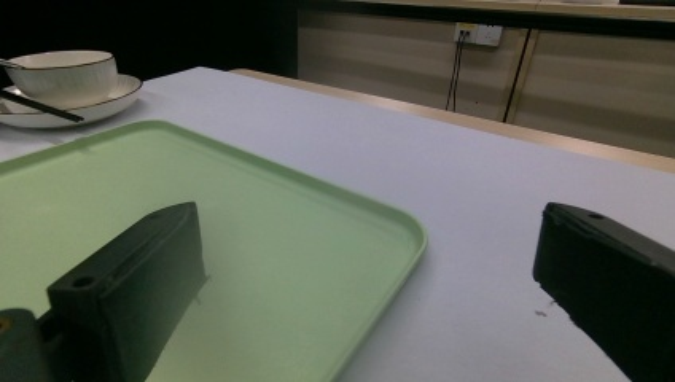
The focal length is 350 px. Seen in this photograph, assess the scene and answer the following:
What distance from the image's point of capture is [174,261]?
77mm

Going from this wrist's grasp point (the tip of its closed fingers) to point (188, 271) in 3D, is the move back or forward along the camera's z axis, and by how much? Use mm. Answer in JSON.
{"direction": "back", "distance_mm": 29}

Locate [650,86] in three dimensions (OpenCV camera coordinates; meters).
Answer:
(1.080, -0.362, 1.180)

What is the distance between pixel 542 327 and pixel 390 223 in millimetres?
118

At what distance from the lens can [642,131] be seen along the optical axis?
124.0cm

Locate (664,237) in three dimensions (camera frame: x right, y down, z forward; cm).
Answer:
(25.3, 3.5, 26.5)

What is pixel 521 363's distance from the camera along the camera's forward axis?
0.592 ft

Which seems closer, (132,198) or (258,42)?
(132,198)

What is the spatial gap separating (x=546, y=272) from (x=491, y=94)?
1.552 m

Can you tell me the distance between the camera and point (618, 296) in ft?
0.218

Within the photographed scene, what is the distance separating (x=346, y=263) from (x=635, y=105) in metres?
1.491

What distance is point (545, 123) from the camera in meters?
1.394

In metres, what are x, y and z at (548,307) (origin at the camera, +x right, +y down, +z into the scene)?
(0.130, 0.071, 0.210)

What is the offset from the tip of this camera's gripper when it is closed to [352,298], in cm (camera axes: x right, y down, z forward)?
(0.1, 5.7, 10.1)

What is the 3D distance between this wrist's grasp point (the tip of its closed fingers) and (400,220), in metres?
0.161

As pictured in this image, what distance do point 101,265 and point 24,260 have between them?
247mm

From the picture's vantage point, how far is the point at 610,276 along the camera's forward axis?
2.67 inches

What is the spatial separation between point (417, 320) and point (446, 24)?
1496 mm

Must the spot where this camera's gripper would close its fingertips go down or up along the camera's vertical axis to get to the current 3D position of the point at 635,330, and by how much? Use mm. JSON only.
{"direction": "down", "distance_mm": 18}

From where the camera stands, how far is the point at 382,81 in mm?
1673

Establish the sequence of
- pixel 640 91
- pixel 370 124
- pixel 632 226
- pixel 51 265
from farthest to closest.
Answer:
pixel 640 91, pixel 370 124, pixel 632 226, pixel 51 265

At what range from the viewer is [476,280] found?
229 millimetres

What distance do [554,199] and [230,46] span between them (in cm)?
117.8

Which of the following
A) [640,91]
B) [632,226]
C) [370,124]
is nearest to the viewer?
[632,226]

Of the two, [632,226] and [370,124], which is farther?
[370,124]

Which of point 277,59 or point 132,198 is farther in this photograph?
point 277,59

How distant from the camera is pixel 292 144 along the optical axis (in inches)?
15.55
